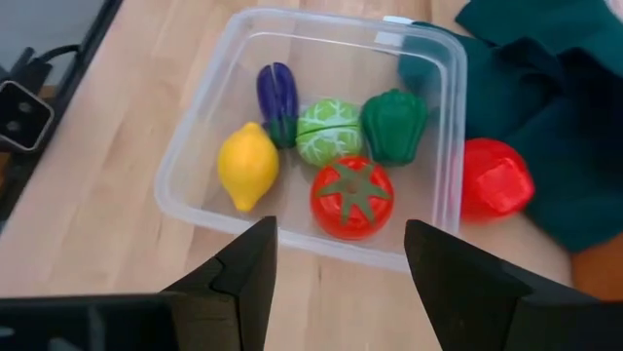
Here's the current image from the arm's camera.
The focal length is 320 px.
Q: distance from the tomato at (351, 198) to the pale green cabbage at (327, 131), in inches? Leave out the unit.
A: 2.1
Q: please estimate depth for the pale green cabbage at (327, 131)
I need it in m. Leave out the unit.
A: 0.219
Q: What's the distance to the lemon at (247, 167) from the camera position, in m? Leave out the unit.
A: 0.214
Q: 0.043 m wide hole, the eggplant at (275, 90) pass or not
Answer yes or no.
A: yes
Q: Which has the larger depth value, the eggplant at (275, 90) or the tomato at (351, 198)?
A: eggplant
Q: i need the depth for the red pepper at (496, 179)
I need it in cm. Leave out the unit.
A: 19.1
